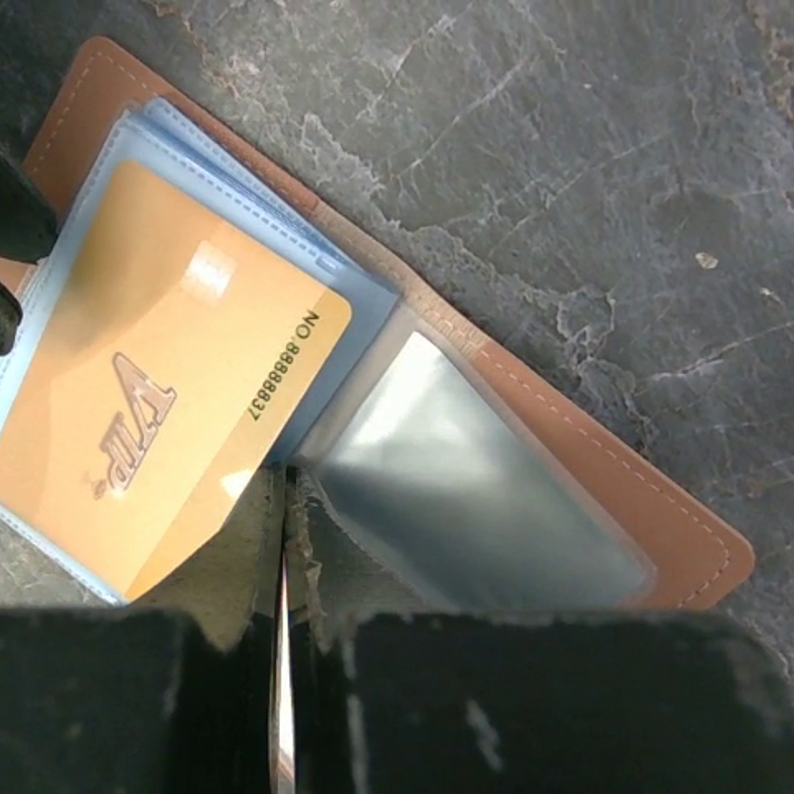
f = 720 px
**Between the pale yellow card seen at (196, 330) and the brown leather wallet, which would min() with key set to pixel x return, the pale yellow card seen at (196, 330) or the brown leather wallet?
Options: the brown leather wallet | the pale yellow card**
the pale yellow card

**In the camera's view, which direction should the gripper travel to reach the brown leather wallet, left or right?
Options: left | right**
right

